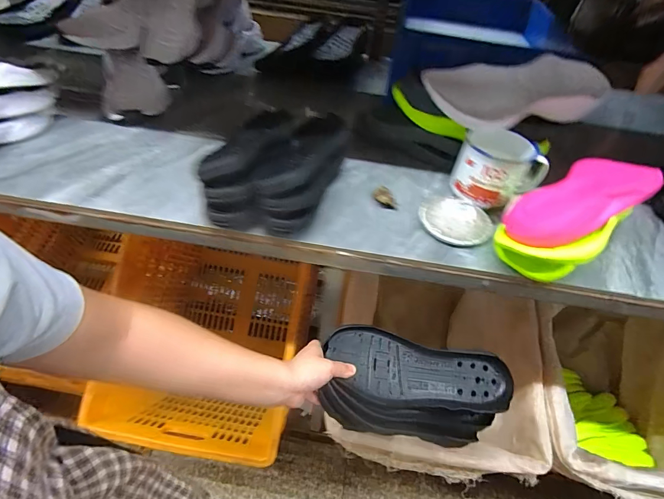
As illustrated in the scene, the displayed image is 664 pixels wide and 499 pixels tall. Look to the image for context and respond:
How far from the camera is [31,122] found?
59.8 cm

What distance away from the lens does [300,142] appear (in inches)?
23.21

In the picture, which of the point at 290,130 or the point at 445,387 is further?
the point at 290,130

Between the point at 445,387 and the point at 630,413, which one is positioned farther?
the point at 630,413

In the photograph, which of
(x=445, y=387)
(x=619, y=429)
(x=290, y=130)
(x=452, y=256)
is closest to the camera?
(x=452, y=256)

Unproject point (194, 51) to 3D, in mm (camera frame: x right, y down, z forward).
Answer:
(-289, -415, 746)

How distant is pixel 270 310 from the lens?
4.894 feet

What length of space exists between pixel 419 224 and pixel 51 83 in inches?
25.69

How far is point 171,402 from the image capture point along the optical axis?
1035 mm

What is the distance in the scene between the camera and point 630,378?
1078mm

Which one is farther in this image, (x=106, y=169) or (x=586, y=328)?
(x=586, y=328)

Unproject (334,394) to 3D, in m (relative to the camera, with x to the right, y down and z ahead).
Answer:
(0.004, 0.207, 0.509)

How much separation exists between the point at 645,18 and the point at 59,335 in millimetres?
2119

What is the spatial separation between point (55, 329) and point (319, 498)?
1.087 meters

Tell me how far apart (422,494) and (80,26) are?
148.9cm

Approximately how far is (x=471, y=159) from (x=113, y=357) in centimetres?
52.2

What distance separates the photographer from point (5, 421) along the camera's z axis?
19.7 centimetres

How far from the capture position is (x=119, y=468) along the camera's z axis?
15.91 inches

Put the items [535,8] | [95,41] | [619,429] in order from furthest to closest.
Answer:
[619,429]
[535,8]
[95,41]

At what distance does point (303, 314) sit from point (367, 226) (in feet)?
3.313

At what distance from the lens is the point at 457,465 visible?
2.402 feet

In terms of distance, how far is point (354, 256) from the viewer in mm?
499

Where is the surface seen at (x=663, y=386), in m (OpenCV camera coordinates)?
(0.935, 0.387, 1.001)
